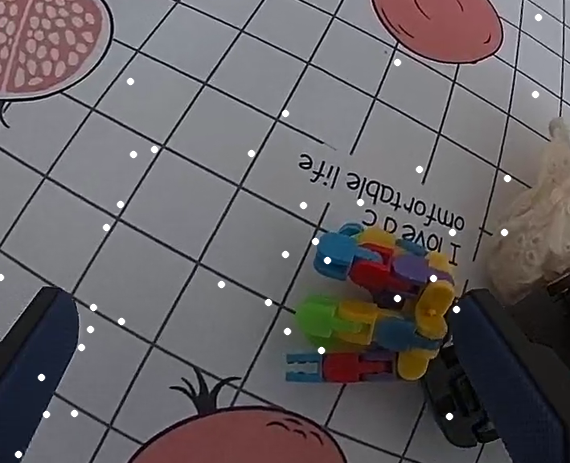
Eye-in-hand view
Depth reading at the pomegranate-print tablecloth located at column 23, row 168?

Roughly 148 millimeters.

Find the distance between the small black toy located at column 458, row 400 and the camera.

Roughly 132 millimeters.

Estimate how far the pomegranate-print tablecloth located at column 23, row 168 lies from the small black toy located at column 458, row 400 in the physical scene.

Roughly 155 millimeters.

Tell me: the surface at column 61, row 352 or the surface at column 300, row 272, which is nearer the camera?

The surface at column 61, row 352.

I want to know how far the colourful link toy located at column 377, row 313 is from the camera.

Roughly 126 millimeters.

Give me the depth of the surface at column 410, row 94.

Roughly 188 millimeters.

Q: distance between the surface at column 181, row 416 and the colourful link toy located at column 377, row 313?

Roughly 65 millimeters.

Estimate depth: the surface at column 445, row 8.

Roughly 208 millimeters.

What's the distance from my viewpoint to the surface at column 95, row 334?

Roughly 140 millimeters.

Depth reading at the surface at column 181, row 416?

Roughly 139 millimeters.

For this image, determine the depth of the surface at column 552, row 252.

Roughly 142 millimeters.

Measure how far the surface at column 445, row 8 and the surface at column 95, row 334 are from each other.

Roughly 203 millimeters.

